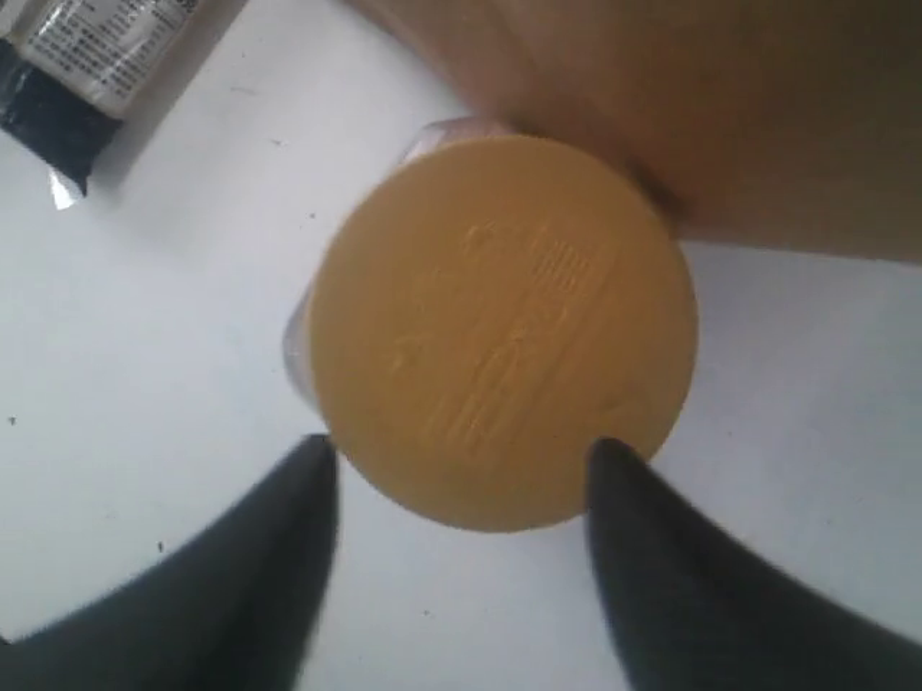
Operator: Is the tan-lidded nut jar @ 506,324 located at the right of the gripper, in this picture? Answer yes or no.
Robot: yes
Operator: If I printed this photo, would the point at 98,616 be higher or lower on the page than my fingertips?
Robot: lower
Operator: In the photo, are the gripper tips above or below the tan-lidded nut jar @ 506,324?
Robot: below
